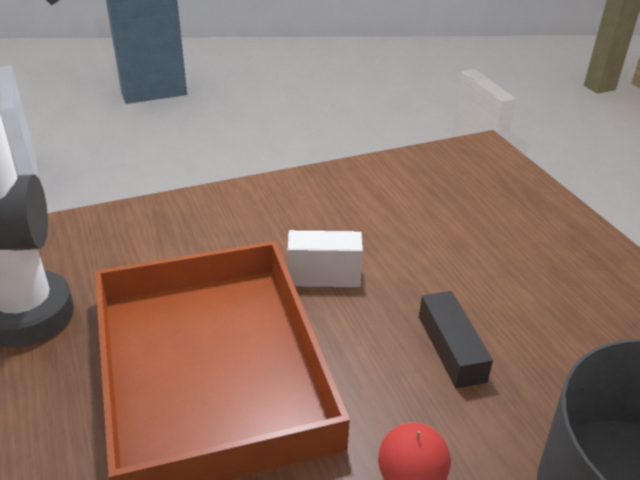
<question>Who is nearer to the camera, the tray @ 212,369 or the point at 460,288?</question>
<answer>The tray @ 212,369.</answer>
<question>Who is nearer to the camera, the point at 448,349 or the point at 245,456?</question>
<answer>The point at 245,456.</answer>
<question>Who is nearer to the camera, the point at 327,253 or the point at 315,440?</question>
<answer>The point at 315,440.</answer>
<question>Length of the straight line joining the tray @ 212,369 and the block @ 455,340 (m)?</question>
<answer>Approximately 0.264 m.</answer>
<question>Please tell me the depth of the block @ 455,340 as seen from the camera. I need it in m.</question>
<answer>Approximately 0.734 m.</answer>
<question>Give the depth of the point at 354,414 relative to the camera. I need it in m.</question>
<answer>Approximately 0.696 m.</answer>
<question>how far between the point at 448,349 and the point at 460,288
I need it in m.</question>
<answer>Approximately 0.143 m.</answer>
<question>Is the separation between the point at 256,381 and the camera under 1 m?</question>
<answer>Yes.</answer>
